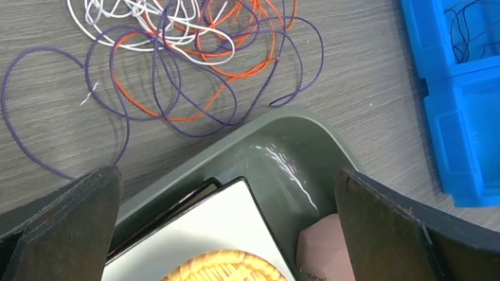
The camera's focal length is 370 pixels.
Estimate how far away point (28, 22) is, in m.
0.283
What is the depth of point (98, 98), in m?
0.297
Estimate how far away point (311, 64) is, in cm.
40.4
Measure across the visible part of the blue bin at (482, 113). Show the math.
Physical size: about 15.2 cm
Opposite edges: (481, 70), (481, 206)
Apparent size = 206 - 70 = 136 px
